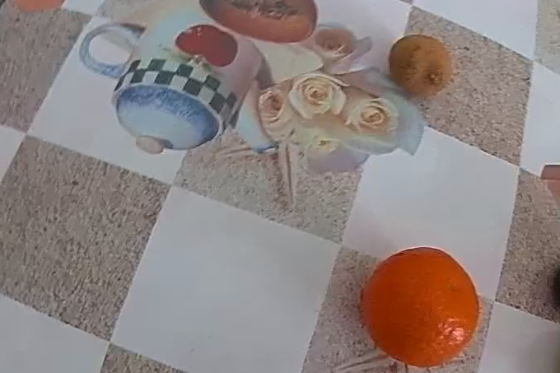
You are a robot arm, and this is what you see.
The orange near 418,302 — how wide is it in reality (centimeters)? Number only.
3.7

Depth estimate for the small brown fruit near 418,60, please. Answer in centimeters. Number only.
18.7

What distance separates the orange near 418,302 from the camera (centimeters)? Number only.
15.1

